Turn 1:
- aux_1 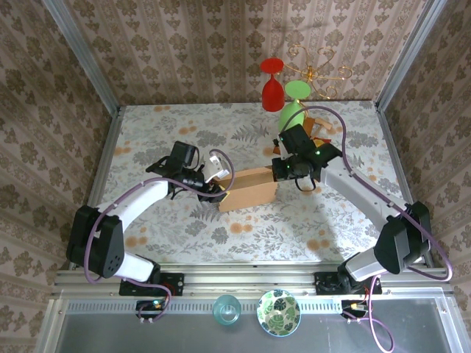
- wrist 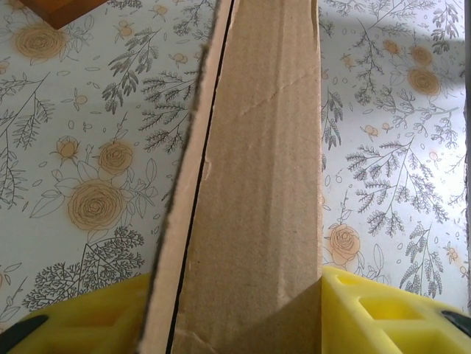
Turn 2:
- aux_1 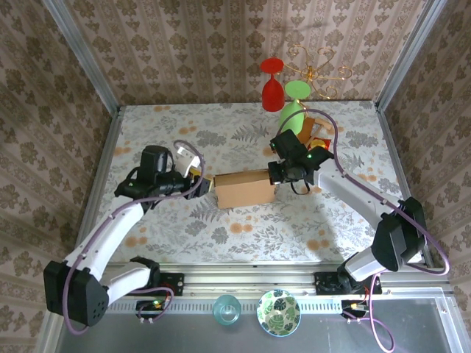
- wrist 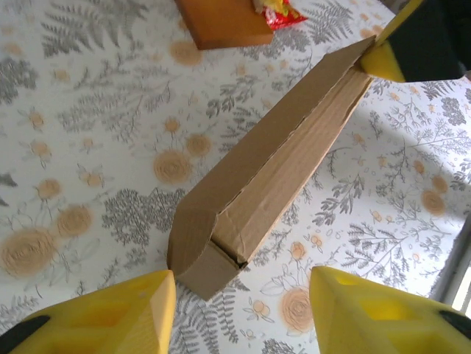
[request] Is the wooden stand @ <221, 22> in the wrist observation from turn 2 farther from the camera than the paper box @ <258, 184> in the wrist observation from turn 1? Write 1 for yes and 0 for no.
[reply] 1
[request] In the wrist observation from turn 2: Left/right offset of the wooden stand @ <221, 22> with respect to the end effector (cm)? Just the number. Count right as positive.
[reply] -2.7
